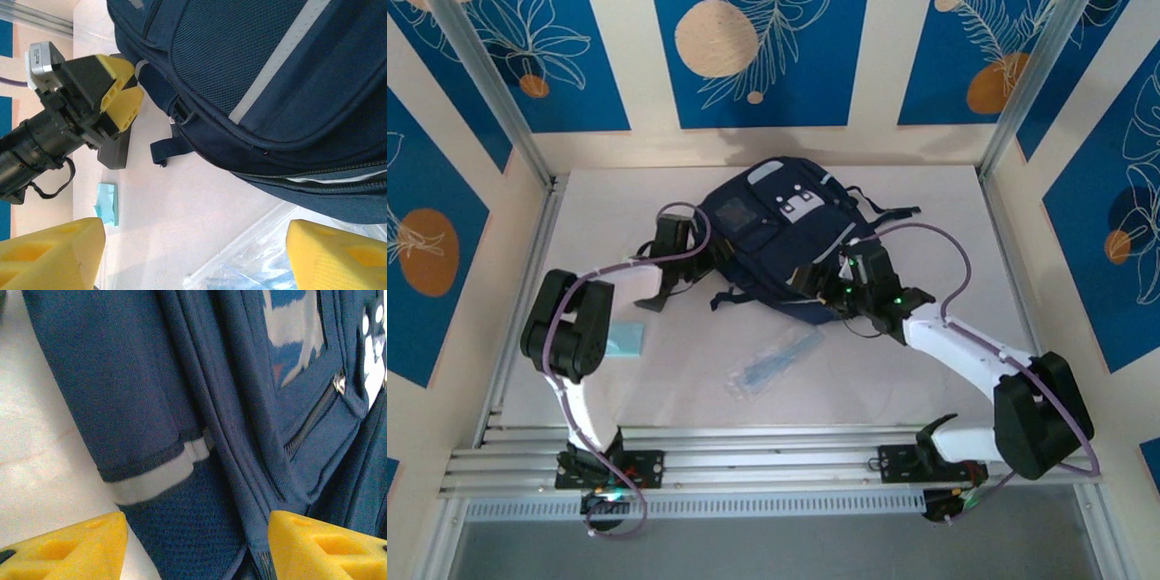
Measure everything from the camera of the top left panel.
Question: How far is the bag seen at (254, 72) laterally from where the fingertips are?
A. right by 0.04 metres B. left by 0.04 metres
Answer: A. right by 0.04 metres

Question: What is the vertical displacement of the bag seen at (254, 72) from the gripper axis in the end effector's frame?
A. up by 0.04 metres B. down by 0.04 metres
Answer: A. up by 0.04 metres

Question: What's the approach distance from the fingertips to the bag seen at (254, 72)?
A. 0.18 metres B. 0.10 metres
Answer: B. 0.10 metres

